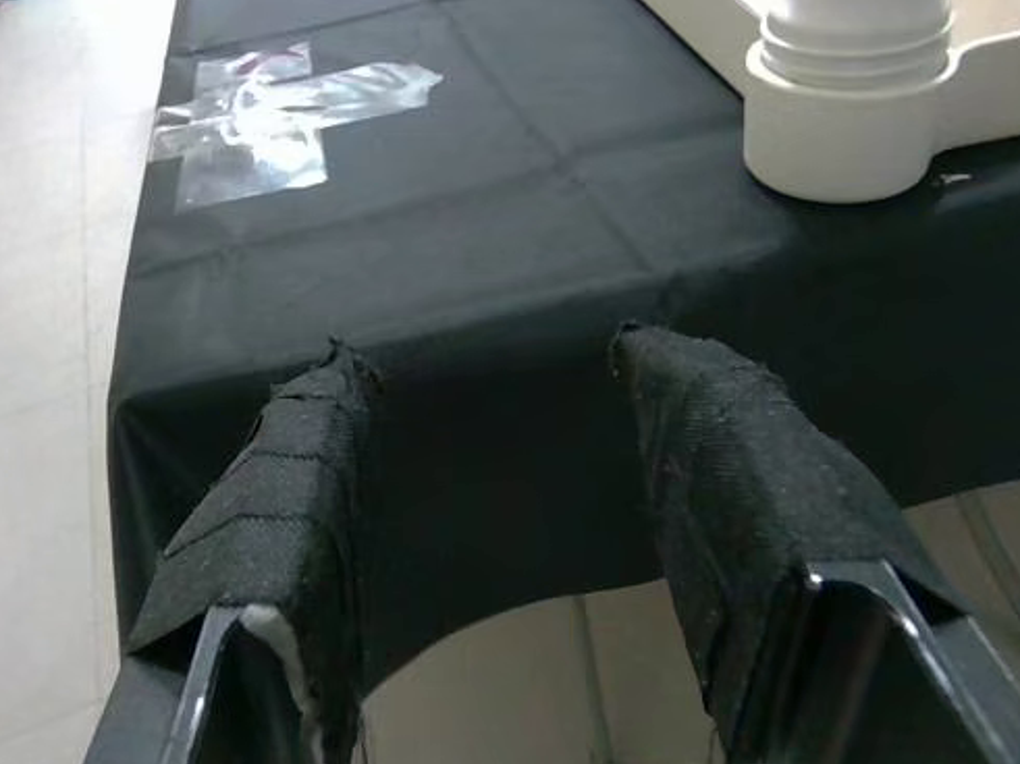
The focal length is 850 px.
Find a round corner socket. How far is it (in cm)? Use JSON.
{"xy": [823, 146], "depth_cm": 23.7}
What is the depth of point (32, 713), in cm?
87.1
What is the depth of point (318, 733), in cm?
6.8
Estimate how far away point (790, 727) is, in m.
0.066
